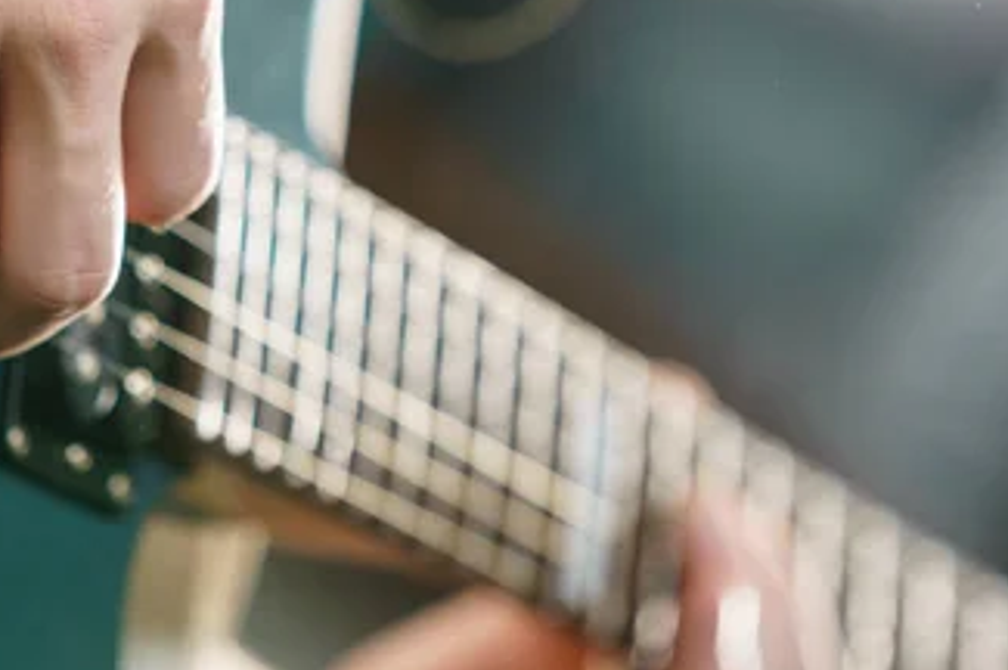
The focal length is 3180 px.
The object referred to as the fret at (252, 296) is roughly 0.06 m long.
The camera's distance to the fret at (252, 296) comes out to 0.58 m.
